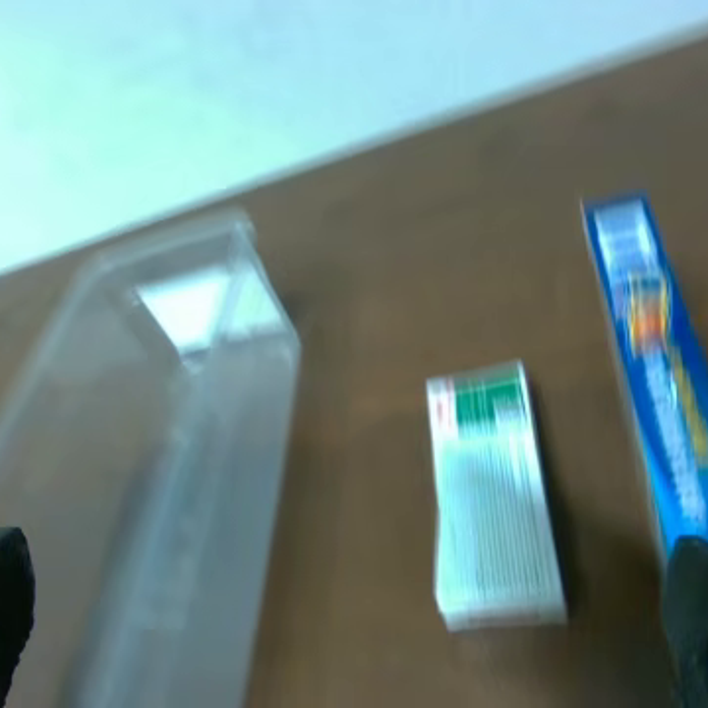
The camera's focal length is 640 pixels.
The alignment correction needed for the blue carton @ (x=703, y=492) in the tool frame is 4.0 inches right and 1.7 inches down.
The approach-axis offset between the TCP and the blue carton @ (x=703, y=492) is 3.1 inches.
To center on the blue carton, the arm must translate right.
